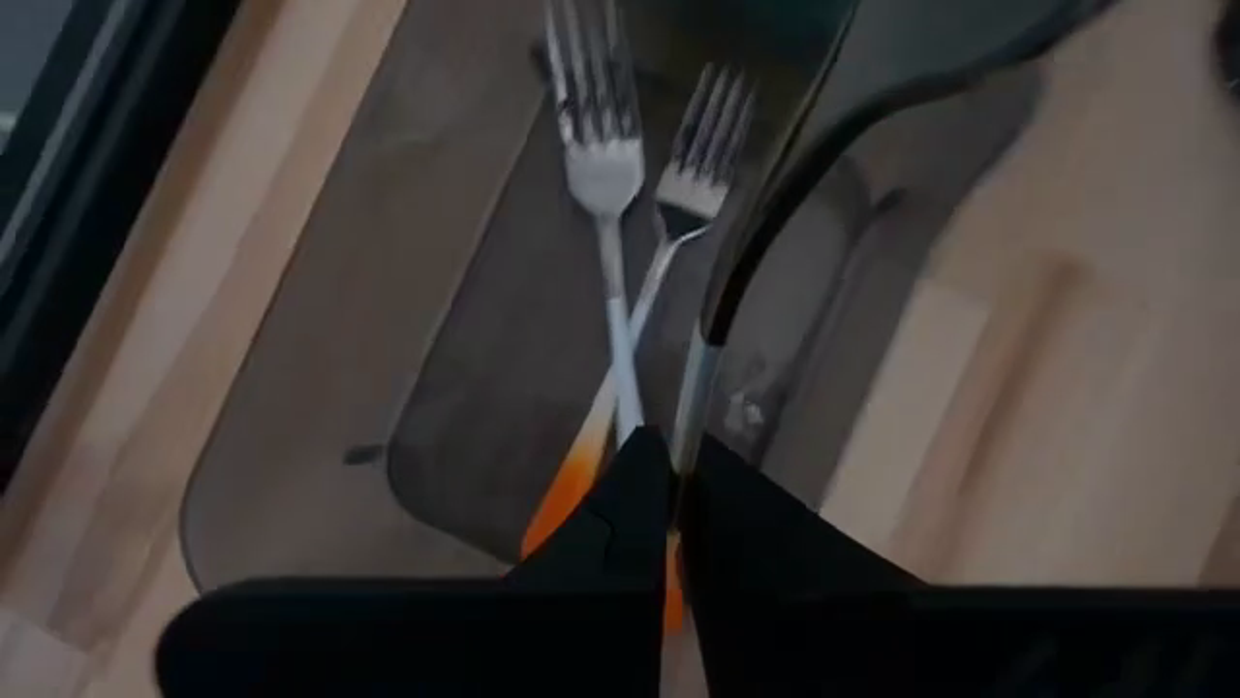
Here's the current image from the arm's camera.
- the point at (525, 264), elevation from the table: 0.0 centimeters
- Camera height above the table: 21.4 centimeters
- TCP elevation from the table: 10.3 centimeters
